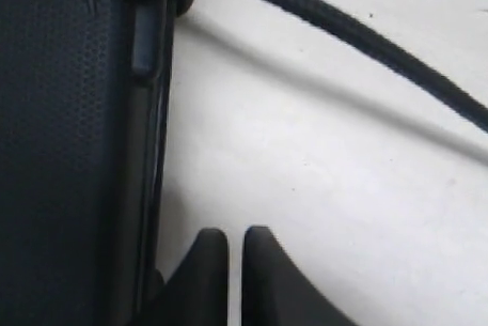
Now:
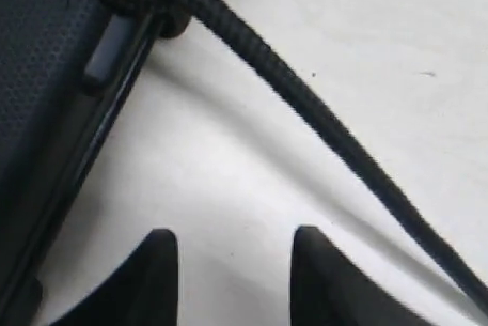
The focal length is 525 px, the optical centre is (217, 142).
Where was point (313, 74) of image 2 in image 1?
[370, 15]
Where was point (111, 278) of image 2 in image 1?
on the gripper
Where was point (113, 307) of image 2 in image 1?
on the gripper
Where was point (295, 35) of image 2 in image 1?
out of view
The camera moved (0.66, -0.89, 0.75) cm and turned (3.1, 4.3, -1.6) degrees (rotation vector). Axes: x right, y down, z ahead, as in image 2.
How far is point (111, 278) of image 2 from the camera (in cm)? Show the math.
In image 1: it moves with the camera, so can't triangulate
Depth by eye ≈ 9.2 cm
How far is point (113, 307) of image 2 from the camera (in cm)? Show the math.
In image 1: it moves with the camera, so can't triangulate
Depth by eye ≈ 8.1 cm
